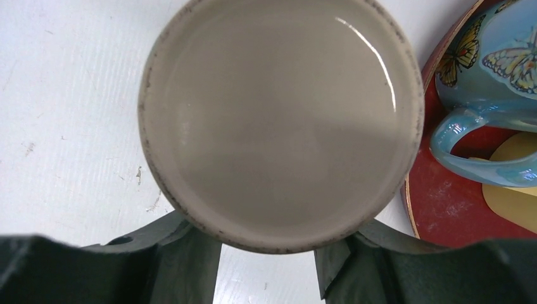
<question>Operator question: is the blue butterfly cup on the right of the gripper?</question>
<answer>yes</answer>
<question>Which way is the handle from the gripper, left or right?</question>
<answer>The handle? right.</answer>
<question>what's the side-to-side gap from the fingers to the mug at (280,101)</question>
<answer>From here, 0.4 cm to the right.</answer>
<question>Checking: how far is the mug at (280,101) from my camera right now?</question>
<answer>The depth is 7.3 cm.</answer>
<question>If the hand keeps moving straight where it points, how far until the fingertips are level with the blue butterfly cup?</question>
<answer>5.9 cm or so.</answer>
